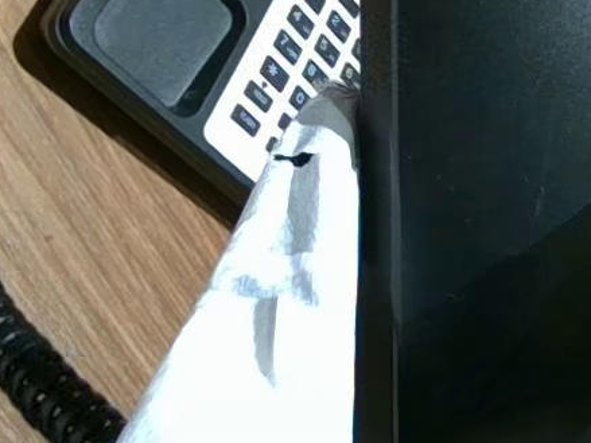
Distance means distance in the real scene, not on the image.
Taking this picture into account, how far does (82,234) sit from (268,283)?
257 mm

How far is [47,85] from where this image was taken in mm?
342

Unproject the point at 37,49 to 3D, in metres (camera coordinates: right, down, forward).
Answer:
(-0.096, -0.065, 0.341)

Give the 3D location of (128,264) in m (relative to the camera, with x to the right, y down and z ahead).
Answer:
(-0.064, 0.016, 0.360)

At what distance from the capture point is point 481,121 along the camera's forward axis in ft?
0.397

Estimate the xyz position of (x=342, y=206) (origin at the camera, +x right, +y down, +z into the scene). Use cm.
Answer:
(0.6, -0.2, 11.3)

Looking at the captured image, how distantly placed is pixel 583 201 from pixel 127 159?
268 millimetres

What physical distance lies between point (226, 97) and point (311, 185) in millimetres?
259

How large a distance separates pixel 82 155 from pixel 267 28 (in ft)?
0.317

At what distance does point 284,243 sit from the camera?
0.107m

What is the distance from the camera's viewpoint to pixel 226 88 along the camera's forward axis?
367 millimetres

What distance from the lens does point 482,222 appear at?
12.3 cm

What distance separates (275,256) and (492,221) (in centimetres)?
3.5

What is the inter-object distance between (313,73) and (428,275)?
28.9 centimetres

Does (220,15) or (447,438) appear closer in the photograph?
(447,438)

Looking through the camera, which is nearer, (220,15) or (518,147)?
(518,147)

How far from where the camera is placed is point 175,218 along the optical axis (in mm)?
382

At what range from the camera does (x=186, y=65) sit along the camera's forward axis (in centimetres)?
35.6

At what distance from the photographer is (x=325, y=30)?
410 mm

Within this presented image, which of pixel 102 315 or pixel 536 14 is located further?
pixel 102 315

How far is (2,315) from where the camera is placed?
30.2cm
